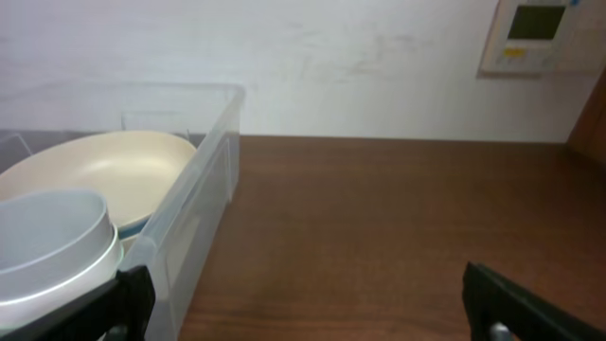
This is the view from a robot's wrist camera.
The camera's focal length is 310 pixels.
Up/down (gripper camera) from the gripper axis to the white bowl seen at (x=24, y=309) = down
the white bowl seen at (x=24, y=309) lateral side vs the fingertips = left
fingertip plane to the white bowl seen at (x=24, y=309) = 4.2 centimetres
